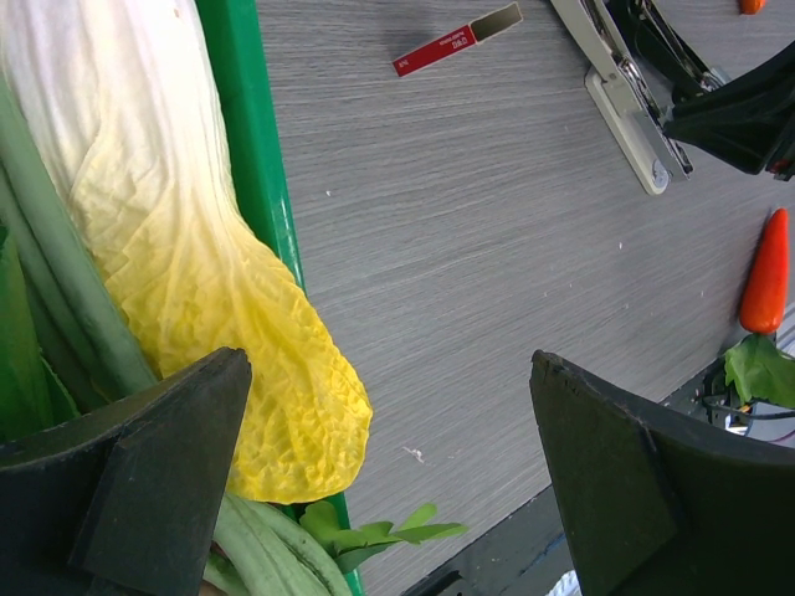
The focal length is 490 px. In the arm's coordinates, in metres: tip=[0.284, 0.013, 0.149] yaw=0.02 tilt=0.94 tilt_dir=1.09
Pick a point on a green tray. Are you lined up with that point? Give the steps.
Green tray: at (230, 21)
Going straight down, the gripper lands at: (328, 340)
Error right in the picture: about -0.024 m
Error up in the picture: about 0.121 m
Picture right, in the arm's axes = (cos(yaw), sin(yaw)) = (cos(0.02), sin(0.02)) = (1.000, 0.020)
Picture up, in the arm's axes = (-sin(yaw), cos(yaw)) = (-0.020, 1.000)
Move = error right * picture right + error up * picture up = -0.024 * (1.000, 0.020) + 0.121 * (-0.020, 1.000) = (-0.026, 0.121) m
Goal = tip + move = (0.284, 0.013) + (-0.026, 0.121) = (0.258, 0.134) m
Length of the move = sqrt((-0.026)^2 + 0.121^2) = 0.124 m
Lined up (within 0.02 m)? 0.124 >= 0.02, so no
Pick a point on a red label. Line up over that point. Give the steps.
Red label: at (460, 40)
Going straight down, the gripper lands at: (328, 340)
Error right in the picture: about 0.094 m
Error up in the picture: about 0.143 m
Picture right, in the arm's axes = (cos(yaw), sin(yaw)) = (cos(0.02), sin(0.02)) = (1.000, 0.020)
Picture up, in the arm's axes = (-sin(yaw), cos(yaw)) = (-0.020, 1.000)
Move = error right * picture right + error up * picture up = 0.094 * (1.000, 0.020) + 0.143 * (-0.020, 1.000) = (0.091, 0.145) m
Goal = tip + move = (0.284, 0.013) + (0.091, 0.145) = (0.375, 0.158) m
Length of the move = sqrt(0.091^2 + 0.145^2) = 0.171 m
Lined up before moving (within 0.02 m)? 0.171 >= 0.02, so no
